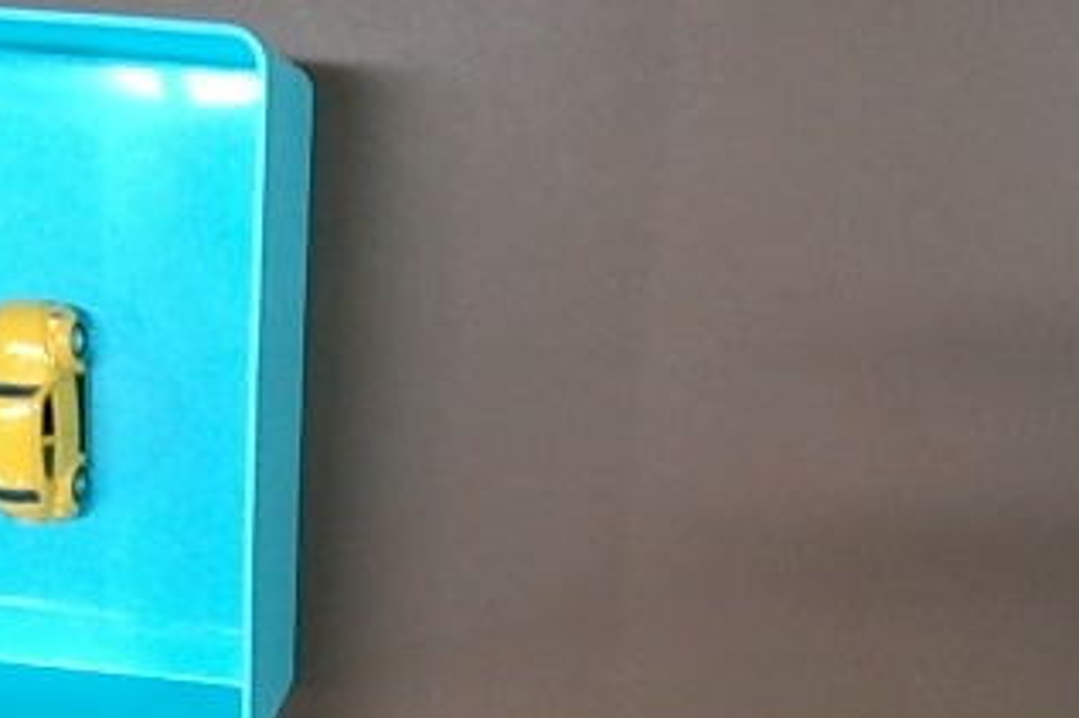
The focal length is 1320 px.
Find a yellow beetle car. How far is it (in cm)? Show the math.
Pixel: (25, 399)
Edges: (28, 301), (28, 522)
Size in pixels = 522 - 301 = 221 px
Physical size ≈ 10.3 cm
Distance from the camera = focal length · physical size / size in pixels = 1320 · 10.3 / 221 = 61.5 cm
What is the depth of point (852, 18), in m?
0.570
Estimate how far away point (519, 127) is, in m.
0.589
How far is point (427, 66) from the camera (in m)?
0.585
